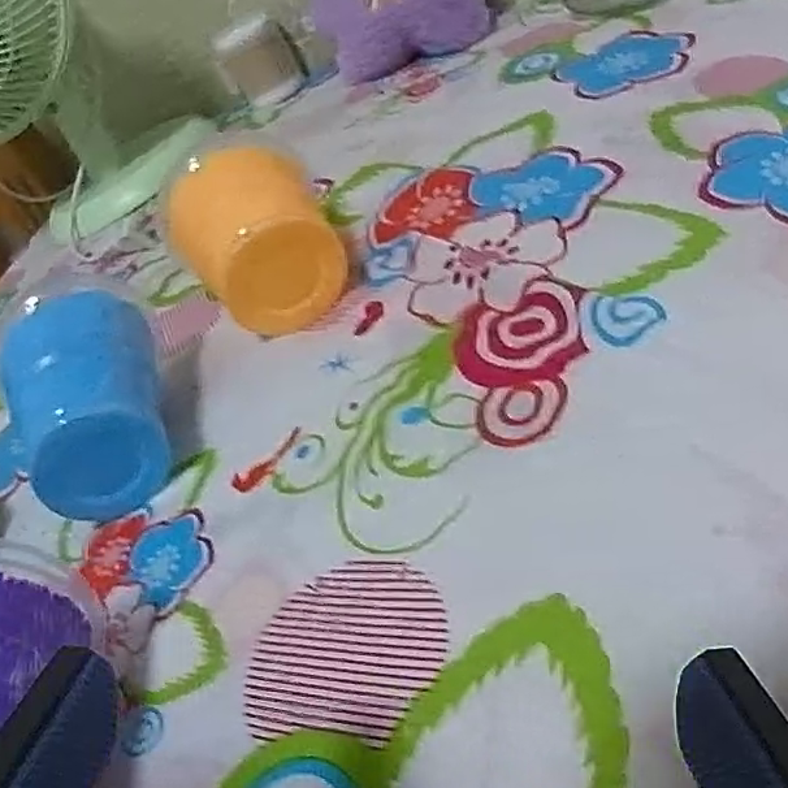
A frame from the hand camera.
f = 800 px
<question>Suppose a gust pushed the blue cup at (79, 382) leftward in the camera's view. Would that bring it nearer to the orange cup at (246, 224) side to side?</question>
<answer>no</answer>
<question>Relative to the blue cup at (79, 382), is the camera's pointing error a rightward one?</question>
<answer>yes</answer>
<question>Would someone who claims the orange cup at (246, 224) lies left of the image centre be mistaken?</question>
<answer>no</answer>
